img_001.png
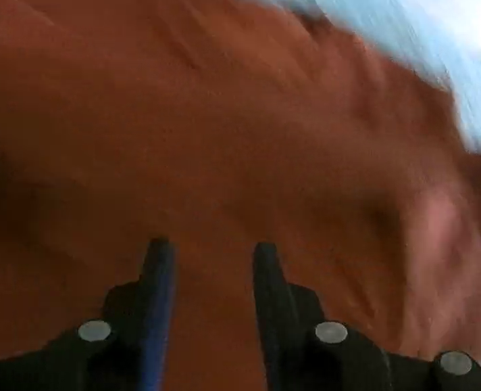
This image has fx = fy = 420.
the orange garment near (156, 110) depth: 0.175 meters
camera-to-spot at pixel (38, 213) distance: 0.152 meters
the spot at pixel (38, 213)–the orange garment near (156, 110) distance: 0.067 meters
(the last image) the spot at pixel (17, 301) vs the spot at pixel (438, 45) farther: The spot at pixel (438, 45)
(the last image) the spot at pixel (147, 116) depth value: 0.173 meters
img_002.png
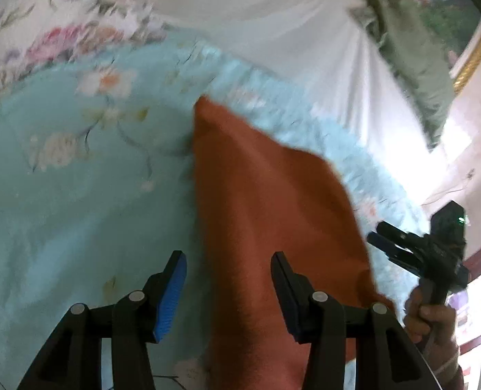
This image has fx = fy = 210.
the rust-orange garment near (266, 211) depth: 0.191 meters
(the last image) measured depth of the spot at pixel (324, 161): 0.311 meters
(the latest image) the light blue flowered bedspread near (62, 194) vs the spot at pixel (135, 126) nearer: The light blue flowered bedspread near (62, 194)
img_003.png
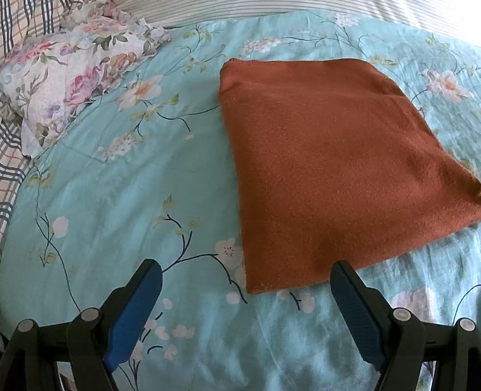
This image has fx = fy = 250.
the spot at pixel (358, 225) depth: 0.172 meters
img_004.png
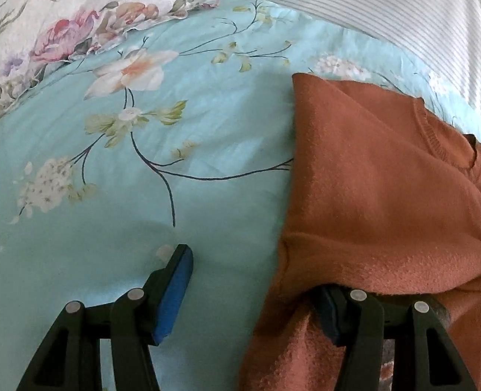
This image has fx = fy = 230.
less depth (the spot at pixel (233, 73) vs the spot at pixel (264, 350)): The spot at pixel (264, 350)
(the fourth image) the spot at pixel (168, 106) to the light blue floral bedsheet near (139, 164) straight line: 0.067 meters
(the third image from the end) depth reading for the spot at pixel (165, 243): 0.163 meters
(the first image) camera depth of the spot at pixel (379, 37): 0.402 meters
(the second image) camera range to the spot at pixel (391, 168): 0.647 meters
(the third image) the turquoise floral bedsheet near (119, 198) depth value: 0.259 meters
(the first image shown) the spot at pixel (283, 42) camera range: 0.283 meters
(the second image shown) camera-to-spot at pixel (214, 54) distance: 0.405 meters
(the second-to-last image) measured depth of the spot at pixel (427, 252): 0.172 meters
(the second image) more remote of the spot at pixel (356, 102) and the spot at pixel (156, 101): The spot at pixel (356, 102)
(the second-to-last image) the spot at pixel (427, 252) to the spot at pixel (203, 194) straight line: 0.216 meters
